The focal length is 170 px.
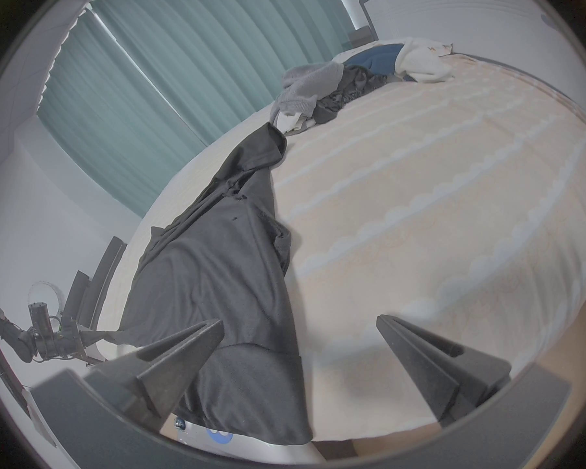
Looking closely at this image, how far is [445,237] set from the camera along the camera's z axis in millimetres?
102

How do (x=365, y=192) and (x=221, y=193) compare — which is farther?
(x=221, y=193)

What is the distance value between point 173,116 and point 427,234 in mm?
1981

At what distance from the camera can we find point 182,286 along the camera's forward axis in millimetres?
229

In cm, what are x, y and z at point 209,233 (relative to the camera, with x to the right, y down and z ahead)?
(-14.4, -0.1, 27.3)

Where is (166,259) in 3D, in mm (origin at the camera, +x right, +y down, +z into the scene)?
(-283, 56, 321)

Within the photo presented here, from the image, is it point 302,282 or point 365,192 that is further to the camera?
point 365,192

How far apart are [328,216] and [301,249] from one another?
45 mm

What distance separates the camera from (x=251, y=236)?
0.688 feet

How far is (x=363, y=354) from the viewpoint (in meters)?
0.092

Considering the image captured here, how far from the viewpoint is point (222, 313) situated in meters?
0.160

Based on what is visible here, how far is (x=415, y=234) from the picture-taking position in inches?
4.63

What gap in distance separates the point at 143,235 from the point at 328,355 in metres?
0.938

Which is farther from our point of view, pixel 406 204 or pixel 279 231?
pixel 279 231

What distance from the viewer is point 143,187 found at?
5.519ft

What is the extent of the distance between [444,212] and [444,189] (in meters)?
0.029

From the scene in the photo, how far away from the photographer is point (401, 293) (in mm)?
101

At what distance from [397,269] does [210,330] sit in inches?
5.07

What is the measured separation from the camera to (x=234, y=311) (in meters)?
0.156

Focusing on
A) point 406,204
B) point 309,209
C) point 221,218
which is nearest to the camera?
point 406,204

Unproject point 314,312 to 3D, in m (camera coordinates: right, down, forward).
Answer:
(0.017, 0.062, 0.126)

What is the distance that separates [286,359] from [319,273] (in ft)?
0.244

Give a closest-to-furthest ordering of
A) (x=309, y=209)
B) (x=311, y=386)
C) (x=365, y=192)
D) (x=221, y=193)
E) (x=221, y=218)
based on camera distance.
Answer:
(x=311, y=386) → (x=365, y=192) → (x=309, y=209) → (x=221, y=218) → (x=221, y=193)
